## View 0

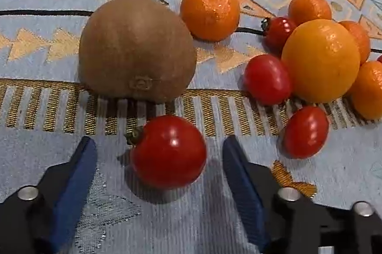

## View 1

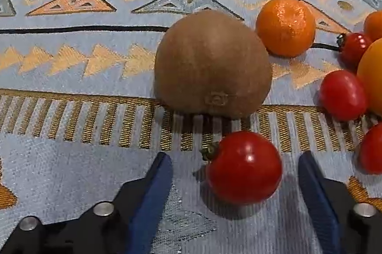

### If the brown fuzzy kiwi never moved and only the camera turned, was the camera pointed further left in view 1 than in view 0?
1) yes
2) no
1

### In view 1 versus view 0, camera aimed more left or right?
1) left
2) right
1

